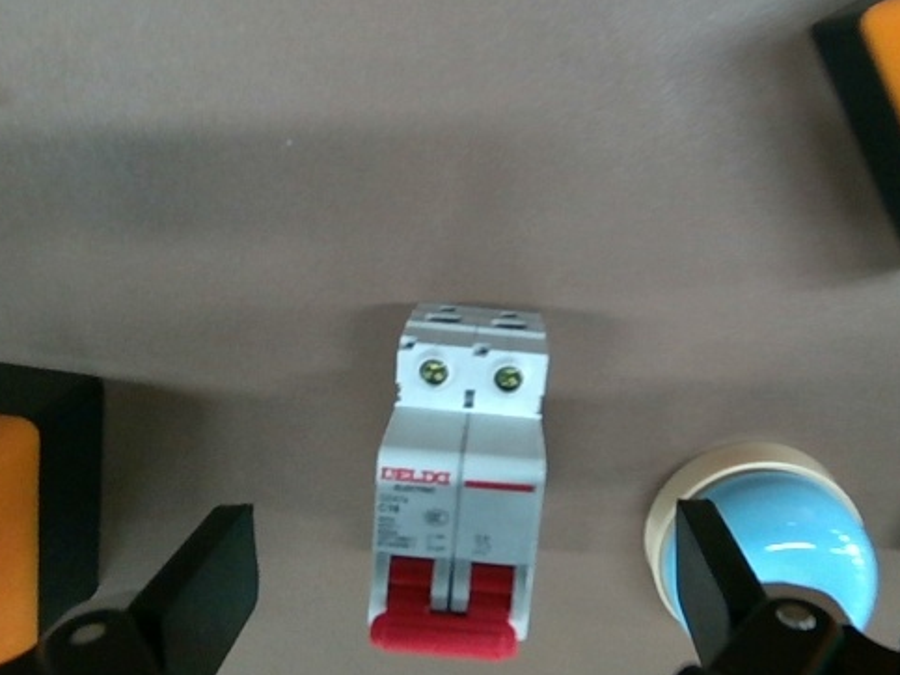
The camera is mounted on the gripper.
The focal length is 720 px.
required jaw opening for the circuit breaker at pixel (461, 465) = 4cm
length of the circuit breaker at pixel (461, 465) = 8cm
